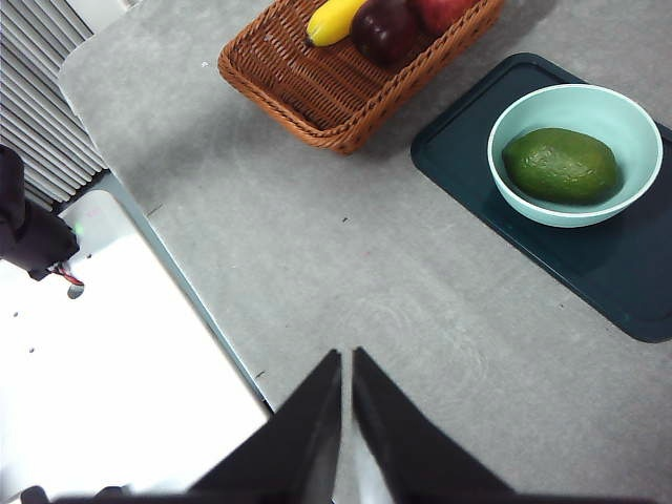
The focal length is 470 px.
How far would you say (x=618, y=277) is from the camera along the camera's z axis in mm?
363

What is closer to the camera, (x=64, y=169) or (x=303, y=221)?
(x=303, y=221)

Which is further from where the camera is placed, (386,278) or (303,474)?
(386,278)

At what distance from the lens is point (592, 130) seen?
1.281 feet

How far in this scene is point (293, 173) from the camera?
1.594 ft

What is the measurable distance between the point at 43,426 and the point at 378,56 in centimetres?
46.8

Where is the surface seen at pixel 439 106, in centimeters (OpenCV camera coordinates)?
(9.5, -14.5, 47.6)

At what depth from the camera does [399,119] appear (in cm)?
48.2

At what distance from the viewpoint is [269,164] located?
1.638 ft

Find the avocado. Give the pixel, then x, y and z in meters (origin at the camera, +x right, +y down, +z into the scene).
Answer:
[562,164], at (0.164, -0.065, 0.359)

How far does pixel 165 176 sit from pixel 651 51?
505 mm

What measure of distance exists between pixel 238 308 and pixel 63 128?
137.3 centimetres

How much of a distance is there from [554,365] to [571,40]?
0.326 metres

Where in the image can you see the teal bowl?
(576, 210)

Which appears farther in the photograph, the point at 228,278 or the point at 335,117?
the point at 335,117

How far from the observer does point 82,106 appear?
614mm

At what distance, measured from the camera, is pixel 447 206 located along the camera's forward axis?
1.404ft

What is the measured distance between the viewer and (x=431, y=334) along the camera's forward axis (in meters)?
0.382

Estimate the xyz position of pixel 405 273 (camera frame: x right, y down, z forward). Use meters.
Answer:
(0.053, 0.020, 0.410)

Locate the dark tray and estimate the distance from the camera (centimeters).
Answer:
(620, 279), 36.2 centimeters
